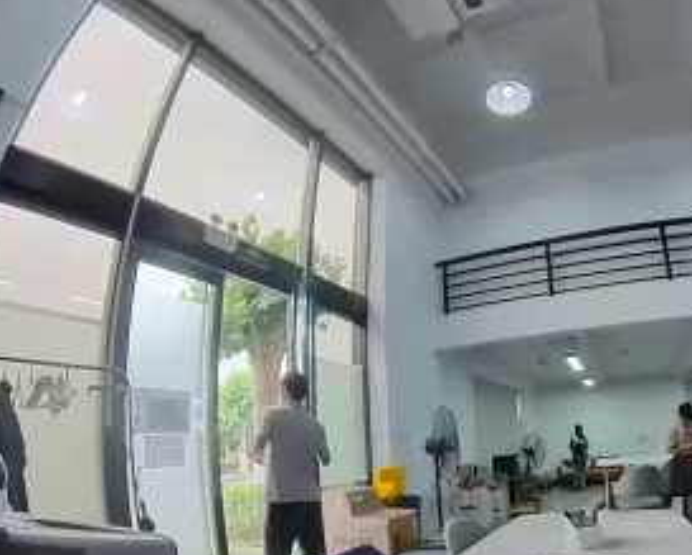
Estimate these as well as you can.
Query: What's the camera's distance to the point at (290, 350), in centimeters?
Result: ~346 centimeters
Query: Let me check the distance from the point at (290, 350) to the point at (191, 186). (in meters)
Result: ~1.54 meters
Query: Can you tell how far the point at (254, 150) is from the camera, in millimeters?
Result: ~3913 millimeters
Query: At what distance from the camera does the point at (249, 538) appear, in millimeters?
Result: ~2603 millimeters
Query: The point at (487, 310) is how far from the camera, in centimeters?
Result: ~463 centimeters
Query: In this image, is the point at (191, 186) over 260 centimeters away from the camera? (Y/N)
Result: Y
